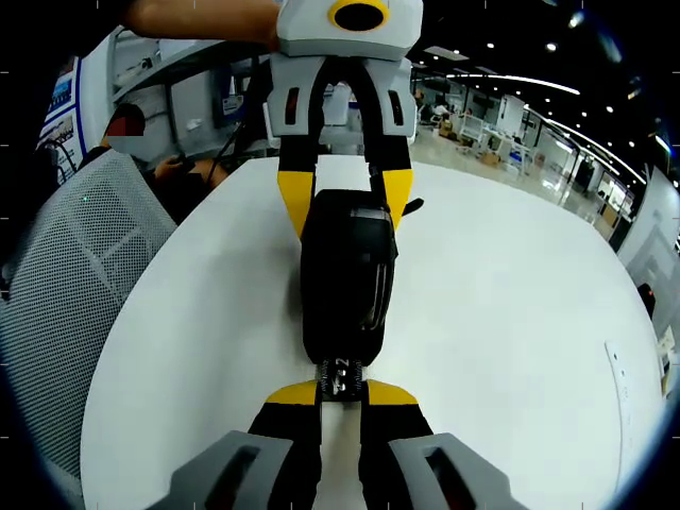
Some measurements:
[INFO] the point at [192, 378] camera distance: 0.114 m.
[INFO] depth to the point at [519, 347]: 0.138 m.
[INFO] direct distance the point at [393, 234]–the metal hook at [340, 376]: 0.081 m.
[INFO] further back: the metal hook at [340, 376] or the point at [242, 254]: The point at [242, 254].
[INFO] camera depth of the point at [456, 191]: 0.334 m.
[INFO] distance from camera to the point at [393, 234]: 0.112 m.
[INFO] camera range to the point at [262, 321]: 0.152 m.
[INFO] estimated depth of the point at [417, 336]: 0.149 m.
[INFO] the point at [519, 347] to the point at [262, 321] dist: 0.207 m.
